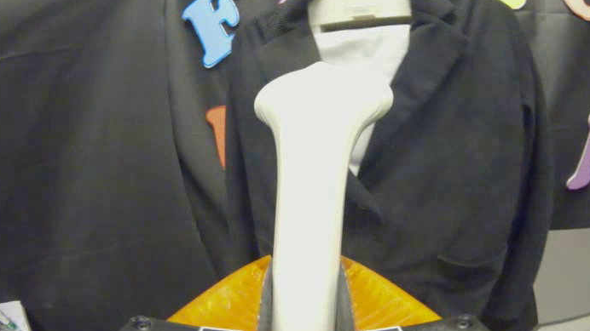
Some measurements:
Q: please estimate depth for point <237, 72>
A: about 0.363 meters
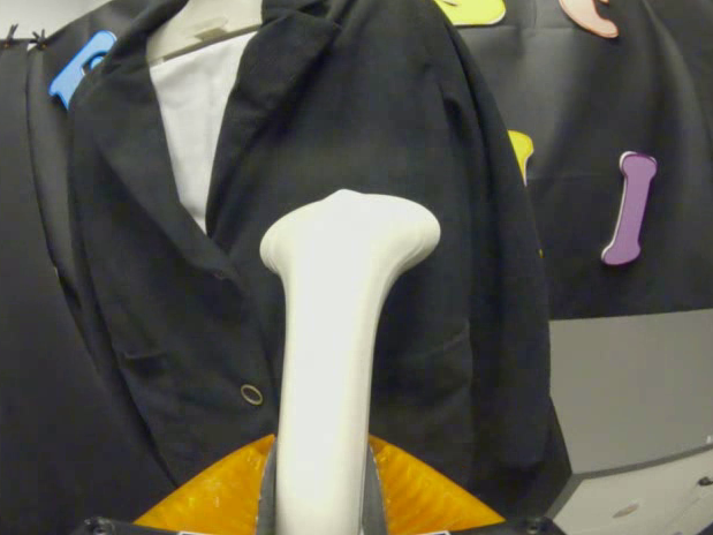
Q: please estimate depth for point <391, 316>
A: about 0.272 meters
